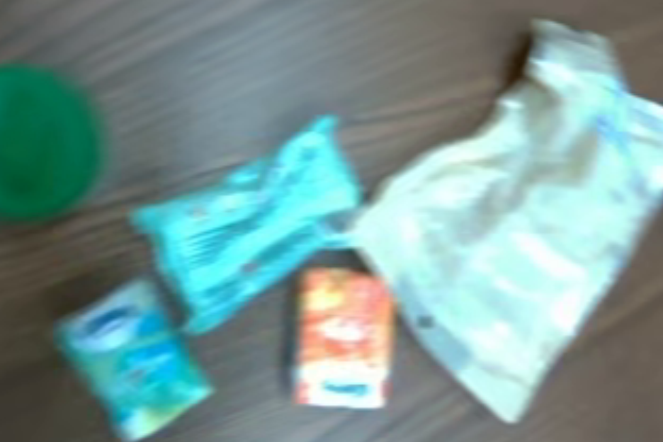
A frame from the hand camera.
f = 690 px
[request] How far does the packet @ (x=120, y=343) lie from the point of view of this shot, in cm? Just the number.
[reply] 34.9
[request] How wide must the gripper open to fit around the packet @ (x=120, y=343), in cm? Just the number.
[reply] 5.0
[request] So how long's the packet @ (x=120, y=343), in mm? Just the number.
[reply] 72
